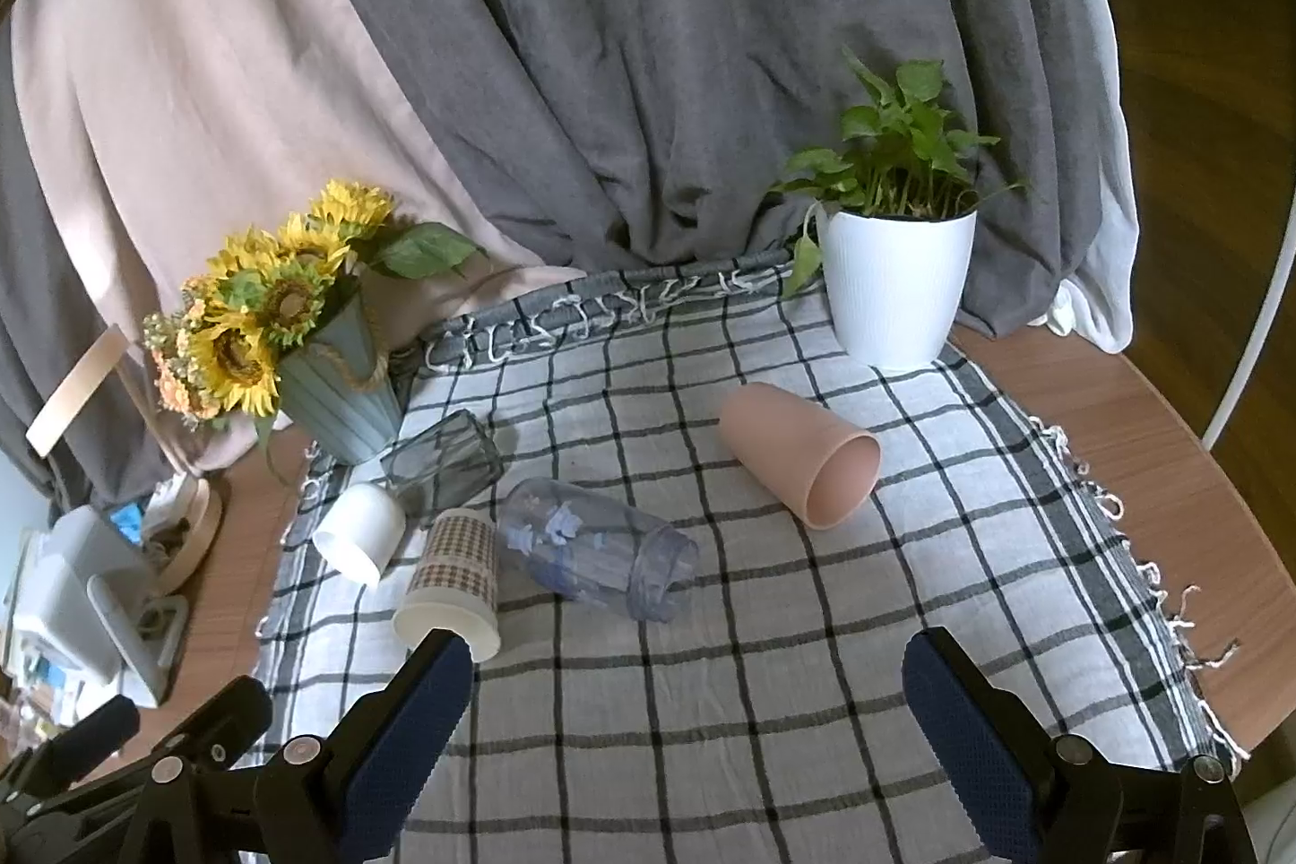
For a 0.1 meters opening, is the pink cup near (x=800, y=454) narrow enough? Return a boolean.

true

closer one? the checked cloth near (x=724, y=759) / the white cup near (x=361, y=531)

The checked cloth is the nearer one.

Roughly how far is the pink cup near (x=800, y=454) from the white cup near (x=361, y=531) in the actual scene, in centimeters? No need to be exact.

Somewhere around 34 centimeters.

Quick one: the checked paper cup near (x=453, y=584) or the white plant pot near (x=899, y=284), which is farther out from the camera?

Looks like the white plant pot.

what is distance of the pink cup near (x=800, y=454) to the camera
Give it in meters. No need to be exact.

Estimated at 0.35 meters.

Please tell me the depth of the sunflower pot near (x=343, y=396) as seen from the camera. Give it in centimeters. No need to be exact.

47 centimeters from the camera.

